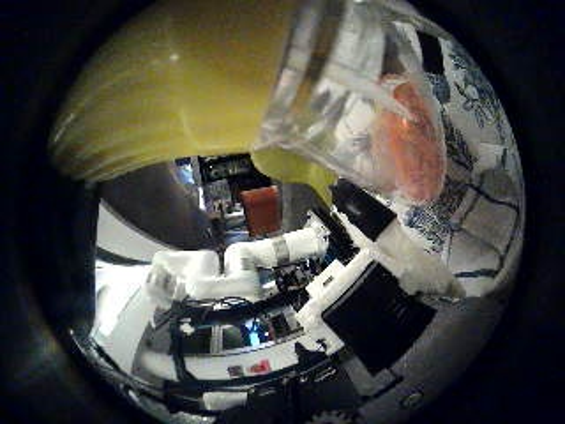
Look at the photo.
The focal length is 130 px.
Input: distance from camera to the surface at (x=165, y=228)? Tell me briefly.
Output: The surface at (x=165, y=228) sits 1.881 m from the camera.
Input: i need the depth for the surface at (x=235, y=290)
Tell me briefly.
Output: The depth of the surface at (x=235, y=290) is 0.285 m.
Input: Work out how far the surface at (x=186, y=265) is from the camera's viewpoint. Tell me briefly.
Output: The surface at (x=186, y=265) sits 0.315 m from the camera.
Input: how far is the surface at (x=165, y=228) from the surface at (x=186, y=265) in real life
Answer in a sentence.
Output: The straight-line distance between the surface at (x=186, y=265) and the surface at (x=165, y=228) is 2.388 m.
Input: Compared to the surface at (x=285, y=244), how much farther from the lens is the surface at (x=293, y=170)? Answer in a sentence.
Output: Along the optical axis, the surface at (x=293, y=170) lies beyond the surface at (x=285, y=244) by 0.372 m.
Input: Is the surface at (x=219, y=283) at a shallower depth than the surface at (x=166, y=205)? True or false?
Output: True.
